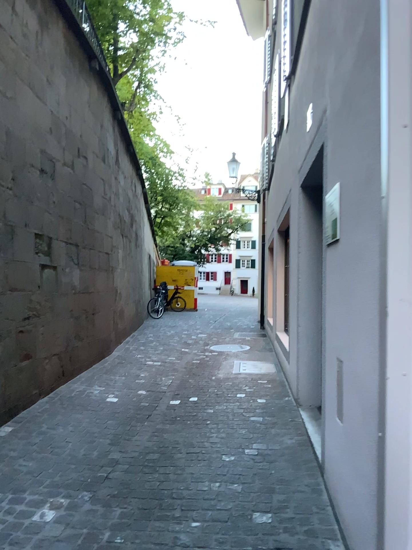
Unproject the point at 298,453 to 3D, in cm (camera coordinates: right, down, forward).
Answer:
(65, 128, 315)

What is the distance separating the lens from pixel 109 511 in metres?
2.46

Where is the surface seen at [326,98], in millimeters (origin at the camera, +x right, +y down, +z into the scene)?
(716, -1005, 2678)

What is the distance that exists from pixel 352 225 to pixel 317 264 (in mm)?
1965

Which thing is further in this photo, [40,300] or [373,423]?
[40,300]

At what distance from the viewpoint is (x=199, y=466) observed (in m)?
2.98

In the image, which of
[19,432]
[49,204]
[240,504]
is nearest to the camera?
[240,504]

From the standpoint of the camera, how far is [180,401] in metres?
4.43

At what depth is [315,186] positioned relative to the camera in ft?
12.2

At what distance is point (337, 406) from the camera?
2.30 m

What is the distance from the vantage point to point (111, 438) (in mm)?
3473

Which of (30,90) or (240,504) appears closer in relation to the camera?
(240,504)

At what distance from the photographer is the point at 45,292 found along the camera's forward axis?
4715 mm

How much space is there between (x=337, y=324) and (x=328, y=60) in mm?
1516

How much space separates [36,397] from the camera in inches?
170

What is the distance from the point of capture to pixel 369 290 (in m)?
1.71

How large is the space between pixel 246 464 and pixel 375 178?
2147 mm

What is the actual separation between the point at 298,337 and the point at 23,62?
376 cm

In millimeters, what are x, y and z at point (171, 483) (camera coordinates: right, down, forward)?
(-203, 1299, 2750)

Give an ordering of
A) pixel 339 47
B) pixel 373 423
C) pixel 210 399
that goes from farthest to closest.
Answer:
1. pixel 210 399
2. pixel 339 47
3. pixel 373 423

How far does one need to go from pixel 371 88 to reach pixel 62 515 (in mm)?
2547

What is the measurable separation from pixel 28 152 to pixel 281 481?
3.66 meters

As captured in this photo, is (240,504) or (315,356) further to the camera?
(315,356)
